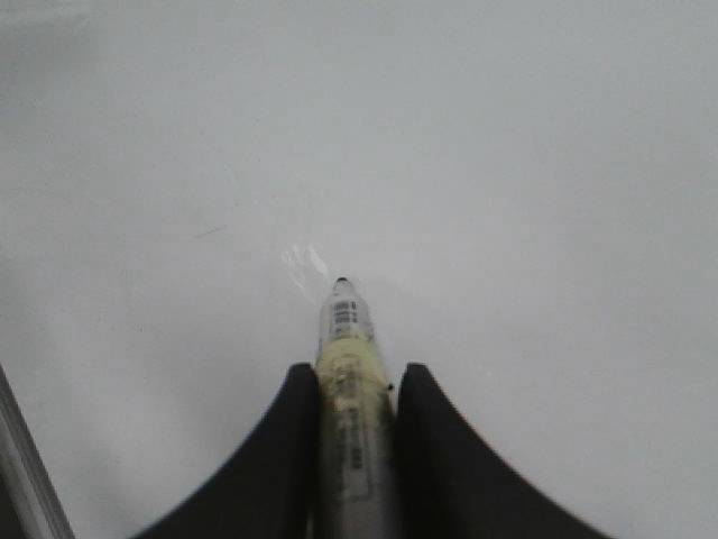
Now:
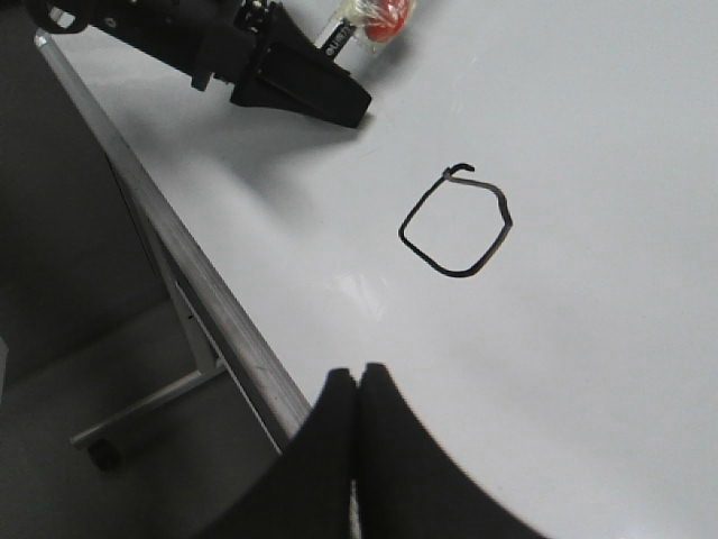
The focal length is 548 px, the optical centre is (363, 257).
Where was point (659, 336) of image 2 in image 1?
out of view
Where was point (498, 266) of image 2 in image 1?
hidden
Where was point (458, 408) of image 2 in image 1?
out of view
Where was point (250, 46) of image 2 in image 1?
moved
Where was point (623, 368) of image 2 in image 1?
out of view
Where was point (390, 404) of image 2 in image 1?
on the gripper
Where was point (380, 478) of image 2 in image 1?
on the gripper
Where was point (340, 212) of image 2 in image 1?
[166, 318]
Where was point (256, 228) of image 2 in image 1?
[55, 321]
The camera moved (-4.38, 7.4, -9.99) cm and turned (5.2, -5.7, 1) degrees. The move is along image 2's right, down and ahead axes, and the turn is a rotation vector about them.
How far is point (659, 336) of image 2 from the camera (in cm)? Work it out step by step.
In image 1: out of view, so can't triangulate
Depth by eye ≈ 22.9 cm
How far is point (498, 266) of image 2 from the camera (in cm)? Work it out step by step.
In image 1: hidden, so can't triangulate
Depth by eye ≈ 27.2 cm
